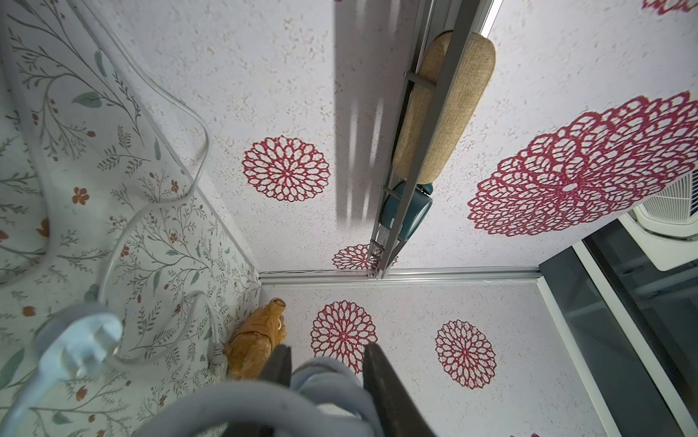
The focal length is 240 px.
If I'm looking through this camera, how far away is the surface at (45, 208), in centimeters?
Roughly 20.6 centimeters
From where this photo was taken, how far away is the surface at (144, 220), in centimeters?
Roughly 31.2 centimeters
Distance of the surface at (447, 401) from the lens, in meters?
Roughly 0.668 meters
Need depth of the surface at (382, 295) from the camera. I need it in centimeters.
Roughly 82.9 centimeters
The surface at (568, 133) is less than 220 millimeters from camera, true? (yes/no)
No
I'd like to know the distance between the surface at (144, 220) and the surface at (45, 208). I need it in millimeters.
Roughly 107 millimeters
